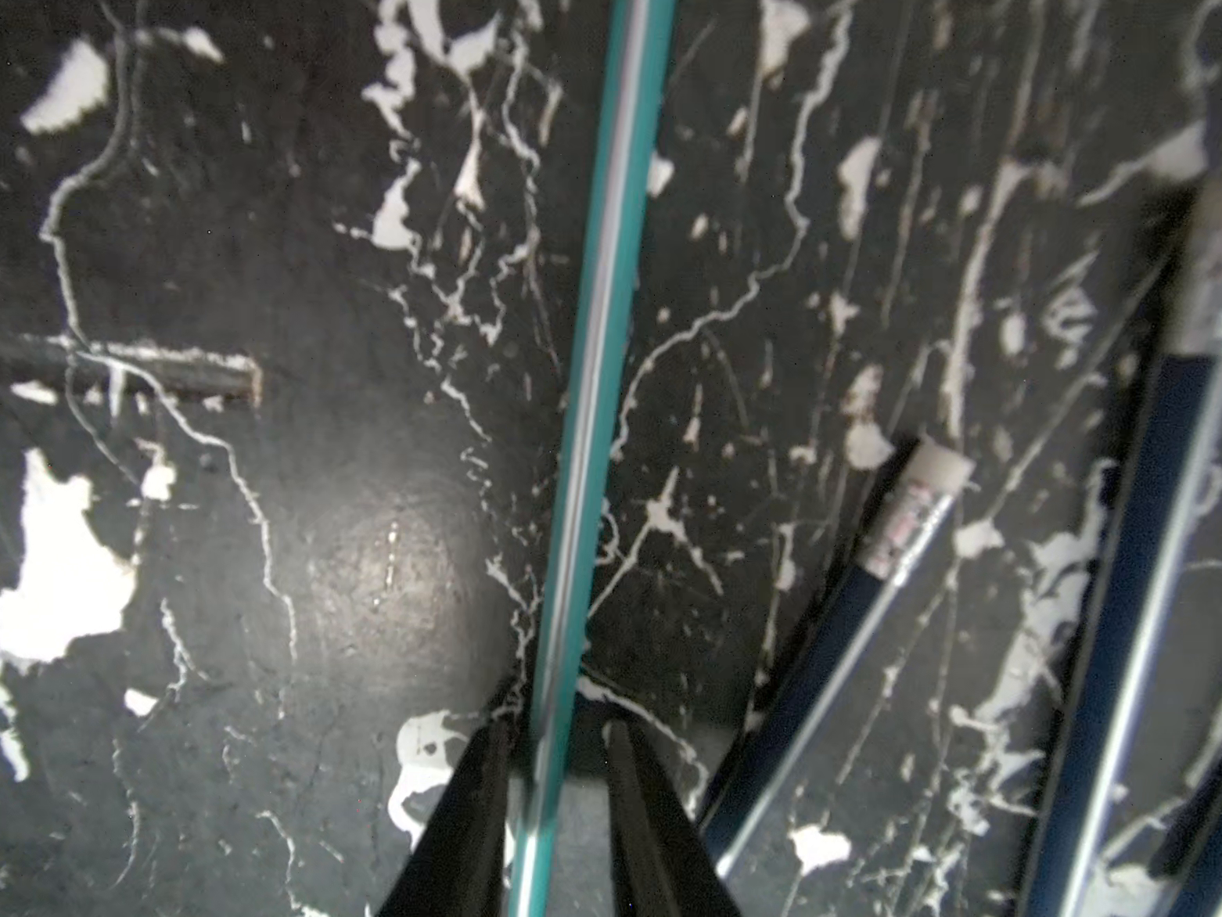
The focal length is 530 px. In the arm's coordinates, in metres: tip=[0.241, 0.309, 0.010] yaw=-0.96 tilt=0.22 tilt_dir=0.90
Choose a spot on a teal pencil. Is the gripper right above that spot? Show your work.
Teal pencil: at (595, 368)
Spot straight below the gripper: (563, 754)
Gap right in the image ~ 0.004 m
Gap up in the image ~ 0.065 m
Image right, in the arm's axes = (cos(yaw), sin(yaw)) = (cos(-0.96), sin(-0.96)) = (0.574, -0.819)
Image up, in the arm's axes = (-sin(yaw), cos(yaw)) = (0.819, 0.574)
Move = gap right * image right + gap up * image up = 0.004 * (0.574, -0.819) + 0.065 * (0.819, 0.574) = (0.056, 0.034) m
Target = tip + move = (0.241, 0.309) + (0.056, 0.034) = (0.297, 0.343) m
Length of the move = sqrt(0.056**2 + 0.034**2) = 0.066 m
Lined up (within 0.02 m)? 0.066 >= 0.02, so no
